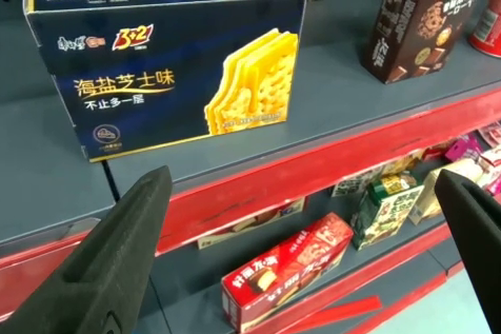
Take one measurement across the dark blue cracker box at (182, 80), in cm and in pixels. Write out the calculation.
Real span ≈ 15.6 cm
Endpoints: (55, 80), (292, 80)
Span in pixels = 292 - 55 = 237 px
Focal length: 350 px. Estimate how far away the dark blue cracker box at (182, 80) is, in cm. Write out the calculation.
Depth = focal length × real span / span in pixels = 350 × 15.6 / 237 = 23.0 cm
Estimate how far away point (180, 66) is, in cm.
22.2
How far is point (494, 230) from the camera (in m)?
0.092
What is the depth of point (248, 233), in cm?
70.5
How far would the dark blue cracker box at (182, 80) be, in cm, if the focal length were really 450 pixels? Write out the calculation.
Depth = focal length × real span / span in pixels = 450 × 15.6 / 237 = 29.6 cm
